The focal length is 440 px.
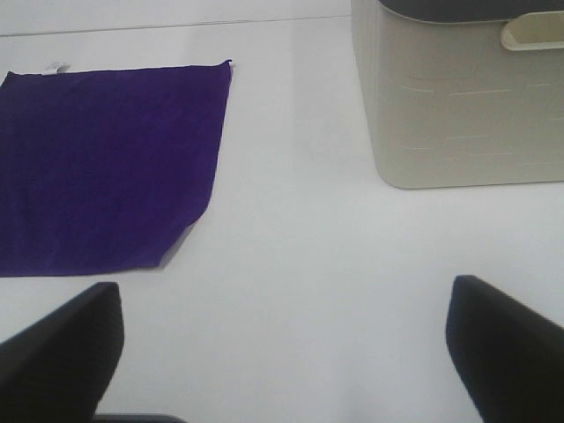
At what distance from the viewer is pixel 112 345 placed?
0.370ft

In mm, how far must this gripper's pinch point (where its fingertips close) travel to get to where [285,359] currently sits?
246

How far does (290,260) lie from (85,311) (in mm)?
308

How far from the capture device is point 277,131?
0.515 metres

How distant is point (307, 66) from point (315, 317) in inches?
14.13

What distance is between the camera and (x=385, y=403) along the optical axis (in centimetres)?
32.2

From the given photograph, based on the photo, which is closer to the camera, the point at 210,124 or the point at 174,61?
the point at 210,124

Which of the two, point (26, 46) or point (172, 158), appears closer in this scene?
point (172, 158)

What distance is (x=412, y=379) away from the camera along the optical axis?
33.1 centimetres

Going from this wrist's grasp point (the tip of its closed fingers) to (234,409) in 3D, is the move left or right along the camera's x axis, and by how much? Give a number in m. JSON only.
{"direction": "left", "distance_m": 0.035}

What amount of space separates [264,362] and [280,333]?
26 mm

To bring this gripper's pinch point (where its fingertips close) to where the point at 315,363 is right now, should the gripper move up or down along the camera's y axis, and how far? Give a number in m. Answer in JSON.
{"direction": "down", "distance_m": 0.098}

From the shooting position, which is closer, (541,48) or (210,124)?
(541,48)

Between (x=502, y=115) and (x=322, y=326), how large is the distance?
8.90 inches

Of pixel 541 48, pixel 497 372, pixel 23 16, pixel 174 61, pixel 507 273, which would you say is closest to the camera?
pixel 497 372

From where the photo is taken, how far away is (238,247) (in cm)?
41.5

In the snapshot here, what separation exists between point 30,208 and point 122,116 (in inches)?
5.89

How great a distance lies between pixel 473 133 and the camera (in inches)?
14.93

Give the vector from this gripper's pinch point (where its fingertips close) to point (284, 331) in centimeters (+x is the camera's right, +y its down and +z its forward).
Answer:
(0.1, 7.9, 24.0)

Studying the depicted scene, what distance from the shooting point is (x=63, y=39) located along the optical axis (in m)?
0.694

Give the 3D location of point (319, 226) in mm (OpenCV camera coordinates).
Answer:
(36, 30, 424)

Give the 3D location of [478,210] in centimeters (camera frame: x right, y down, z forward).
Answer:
(18.7, 1.3, 42.3)

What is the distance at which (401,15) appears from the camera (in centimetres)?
30.3

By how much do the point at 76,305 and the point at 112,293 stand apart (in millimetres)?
13

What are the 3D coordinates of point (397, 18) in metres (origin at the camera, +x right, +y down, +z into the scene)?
(0.080, -0.124, 0.309)

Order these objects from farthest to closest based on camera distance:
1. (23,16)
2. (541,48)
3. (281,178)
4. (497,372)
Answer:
(23,16), (281,178), (541,48), (497,372)

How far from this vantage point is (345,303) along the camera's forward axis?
1.221ft
